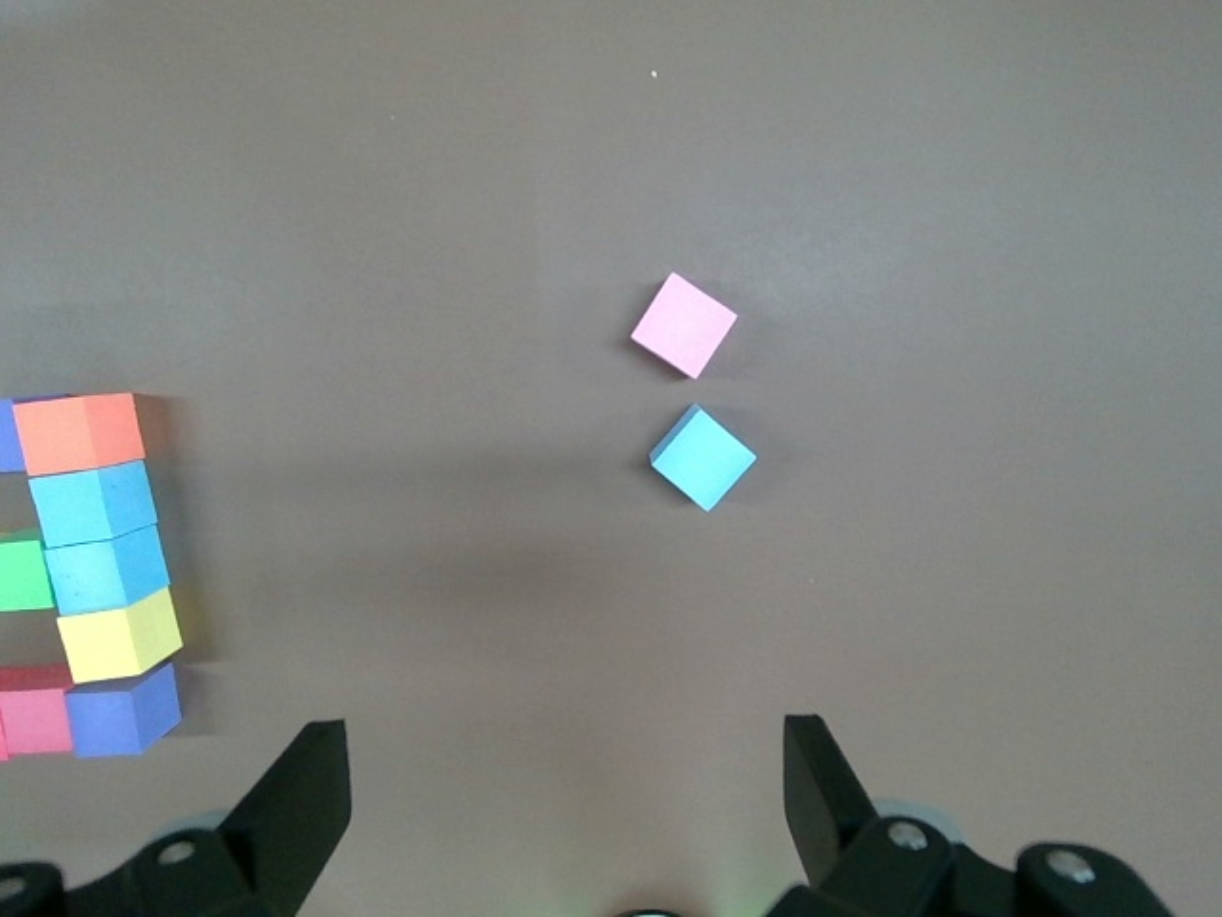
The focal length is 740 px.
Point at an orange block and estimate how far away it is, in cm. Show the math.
Location: (90, 430)
Edges: (75, 398), (83, 468)
Apparent size = √((83 - 75)² + (468 - 398)²) = 70 px
Actual size ≈ 5.8 cm
Depth = focal length · actual size / apparent size = 740 · 5.8 / 70 = 61.3 cm
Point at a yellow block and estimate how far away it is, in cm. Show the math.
Location: (125, 640)
Edges: (114, 610), (131, 675)
Apparent size = √((131 - 114)² + (675 - 610)²) = 67 px
Actual size ≈ 5.8 cm
Depth = focal length · actual size / apparent size = 740 · 5.8 / 67 = 64.1 cm
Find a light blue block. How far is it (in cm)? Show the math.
Location: (100, 505)
Edges: (88, 470), (99, 540)
Apparent size = √((99 - 88)² + (540 - 470)²) = 71 px
Actual size ≈ 5.9 cm
Depth = focal length · actual size / apparent size = 740 · 5.9 / 71 = 61.5 cm
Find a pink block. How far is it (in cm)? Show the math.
Location: (684, 323)
Edges: (651, 304), (716, 348)
Apparent size = √((716 - 651)² + (348 - 304)²) = 78 px
Actual size ≈ 6.1 cm
Depth = focal length · actual size / apparent size = 740 · 6.1 / 78 = 57.9 cm
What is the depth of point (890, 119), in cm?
59.7
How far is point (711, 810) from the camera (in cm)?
70.1
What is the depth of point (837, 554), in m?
0.657
